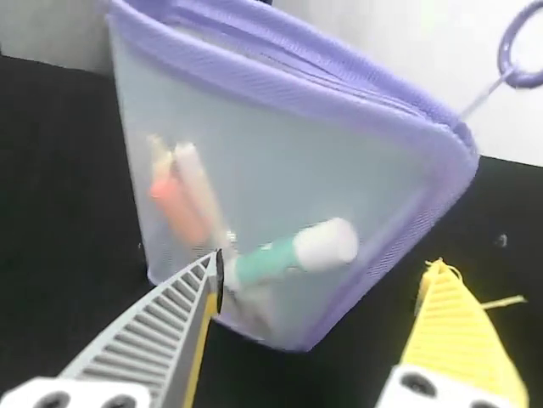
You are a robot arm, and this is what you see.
Q: Check whether the distance from the camera to the surface at (540,277) is below 100 cm. (Y/N)
A: Y
Q: Give the 3D distance separating the surface at (100,311) and the surface at (57,184). In centimetres, please. Tell me briefly.
A: The distance of the surface at (100,311) from the surface at (57,184) is about 13.2 cm.
Q: how far away is the surface at (100,311) from the camera in this shot
In centimetres, please. Tell me briefly.
A: The distance between the lens and the surface at (100,311) is 27.2 cm.
